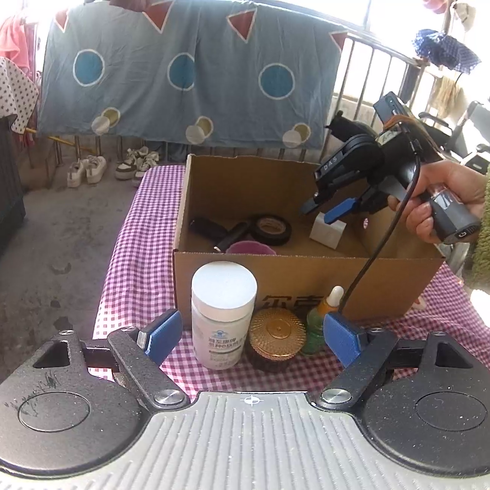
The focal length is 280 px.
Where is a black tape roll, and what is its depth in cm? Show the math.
Pixel: (267, 228)
Edge pixels: (250, 226), (291, 233)
Apparent size = sqrt((291 - 250)**2 + (233 - 226)**2) = 42 px
Actual size ~ 6.2 cm
Depth = focal length * actual size / apparent size = 280 * 6.2 / 42 = 41.3 cm
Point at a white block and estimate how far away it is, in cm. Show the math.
Pixel: (328, 235)
Edge pixels: (313, 224), (341, 236)
Apparent size = sqrt((341 - 313)**2 + (236 - 224)**2) = 30 px
Actual size ~ 4.5 cm
Depth = focal length * actual size / apparent size = 280 * 4.5 / 30 = 42.0 cm
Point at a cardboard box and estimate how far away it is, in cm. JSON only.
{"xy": [225, 191], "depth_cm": 41.3}
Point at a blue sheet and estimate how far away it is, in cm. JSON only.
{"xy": [190, 72], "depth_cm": 123.1}
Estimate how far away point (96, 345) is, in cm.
8.4
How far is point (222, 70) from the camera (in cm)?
125.5
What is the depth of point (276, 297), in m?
0.272
